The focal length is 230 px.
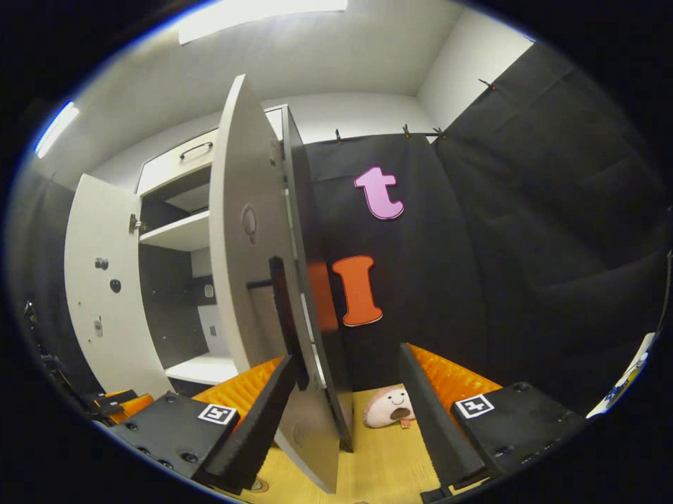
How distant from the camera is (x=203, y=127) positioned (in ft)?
4.574

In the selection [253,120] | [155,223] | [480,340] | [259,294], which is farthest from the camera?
[480,340]

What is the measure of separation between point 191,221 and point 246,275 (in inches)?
14.96

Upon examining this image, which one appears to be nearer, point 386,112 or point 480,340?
point 480,340

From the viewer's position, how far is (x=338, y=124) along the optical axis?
56.85 inches

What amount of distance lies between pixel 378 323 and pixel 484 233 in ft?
2.026

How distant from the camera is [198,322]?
2.322ft

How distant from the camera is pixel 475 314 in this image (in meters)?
0.795

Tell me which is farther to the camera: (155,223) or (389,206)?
(389,206)

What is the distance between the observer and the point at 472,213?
2.776ft

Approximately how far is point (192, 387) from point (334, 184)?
107.8 cm

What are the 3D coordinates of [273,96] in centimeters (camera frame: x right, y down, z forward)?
(-56.1, -157.4, 147.5)

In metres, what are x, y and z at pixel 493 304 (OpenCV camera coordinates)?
(0.659, 0.245, 0.747)

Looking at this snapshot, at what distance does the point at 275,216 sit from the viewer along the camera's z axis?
1.155 ft

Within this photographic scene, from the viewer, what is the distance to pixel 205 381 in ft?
1.374

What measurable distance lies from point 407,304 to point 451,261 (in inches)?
10.94

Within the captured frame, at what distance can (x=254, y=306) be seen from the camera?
202 millimetres
